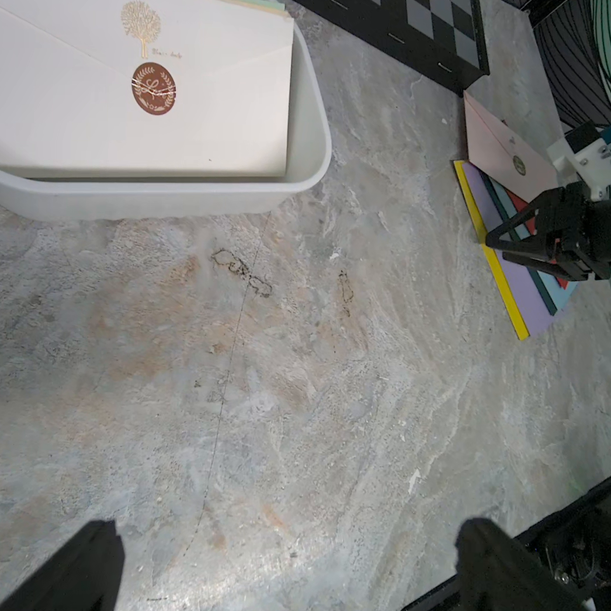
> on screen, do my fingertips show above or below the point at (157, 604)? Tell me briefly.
In the shot, the fingertips are above the point at (157, 604).
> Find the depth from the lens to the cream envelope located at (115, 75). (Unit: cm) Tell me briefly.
Somewhere near 25.1 centimetres.
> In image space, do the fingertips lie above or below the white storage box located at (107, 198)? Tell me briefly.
In the picture, the fingertips are below the white storage box located at (107, 198).
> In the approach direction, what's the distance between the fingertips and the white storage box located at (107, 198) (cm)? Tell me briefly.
Approx. 18.1 centimetres.
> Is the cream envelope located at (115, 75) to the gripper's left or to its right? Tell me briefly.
Left, that's it.
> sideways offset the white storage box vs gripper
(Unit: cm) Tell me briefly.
Looks like 11.1 centimetres to the left.
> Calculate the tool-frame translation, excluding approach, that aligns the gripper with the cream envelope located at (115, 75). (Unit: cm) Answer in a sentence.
Shift 11.1 centimetres to the left and 10.1 centimetres up.
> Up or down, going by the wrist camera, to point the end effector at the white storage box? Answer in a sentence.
Go up to aim at the white storage box.
